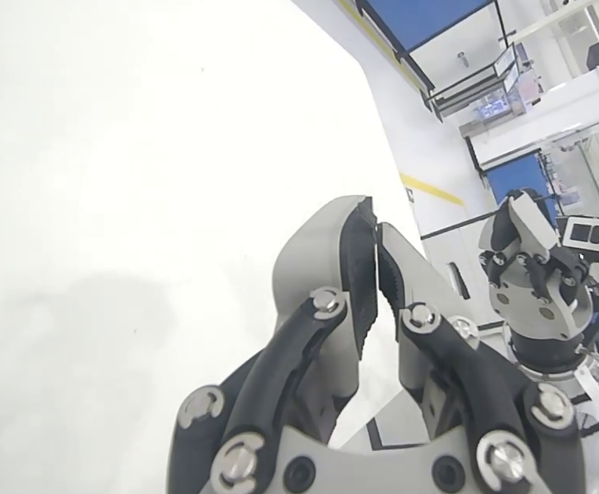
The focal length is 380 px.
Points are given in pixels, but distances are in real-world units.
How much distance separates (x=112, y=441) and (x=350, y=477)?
186 millimetres

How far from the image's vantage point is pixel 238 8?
0.412 meters

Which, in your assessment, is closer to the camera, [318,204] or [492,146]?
[318,204]

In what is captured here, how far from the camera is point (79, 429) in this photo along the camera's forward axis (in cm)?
20.3

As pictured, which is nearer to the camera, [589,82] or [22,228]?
[22,228]

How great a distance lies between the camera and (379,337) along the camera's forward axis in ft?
1.408

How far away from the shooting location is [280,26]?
18.57 inches

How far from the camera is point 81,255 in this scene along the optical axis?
22.7 centimetres

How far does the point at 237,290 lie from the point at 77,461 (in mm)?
134

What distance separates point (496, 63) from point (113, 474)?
3.552 metres

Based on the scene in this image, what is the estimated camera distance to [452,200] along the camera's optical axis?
287.2cm

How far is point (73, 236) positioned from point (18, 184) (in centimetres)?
3.6

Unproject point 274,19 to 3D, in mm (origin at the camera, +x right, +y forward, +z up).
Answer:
(-32, 464, 300)

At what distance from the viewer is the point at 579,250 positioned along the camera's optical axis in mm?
282

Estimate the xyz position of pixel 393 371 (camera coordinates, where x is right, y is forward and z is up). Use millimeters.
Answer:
(115, 427, -152)

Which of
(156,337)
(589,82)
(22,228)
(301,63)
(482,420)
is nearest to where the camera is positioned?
(482,420)

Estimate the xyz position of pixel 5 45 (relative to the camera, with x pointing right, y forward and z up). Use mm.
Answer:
(-164, 229, 116)

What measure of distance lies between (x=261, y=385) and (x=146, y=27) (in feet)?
1.082

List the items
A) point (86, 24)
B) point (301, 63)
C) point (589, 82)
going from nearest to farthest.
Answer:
point (86, 24) → point (301, 63) → point (589, 82)

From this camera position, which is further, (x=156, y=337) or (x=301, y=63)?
(x=301, y=63)

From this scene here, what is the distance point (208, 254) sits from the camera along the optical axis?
0.288 m

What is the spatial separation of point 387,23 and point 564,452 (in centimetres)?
320.6

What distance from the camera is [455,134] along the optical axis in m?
3.762
